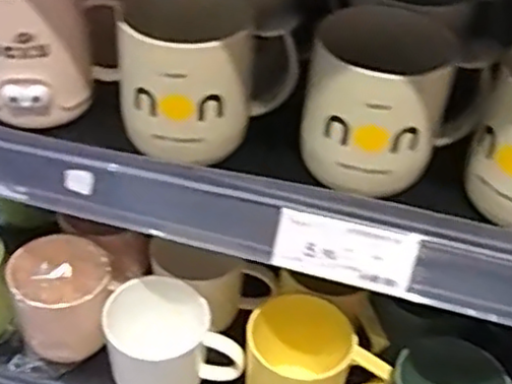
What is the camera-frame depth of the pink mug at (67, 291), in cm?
62.0
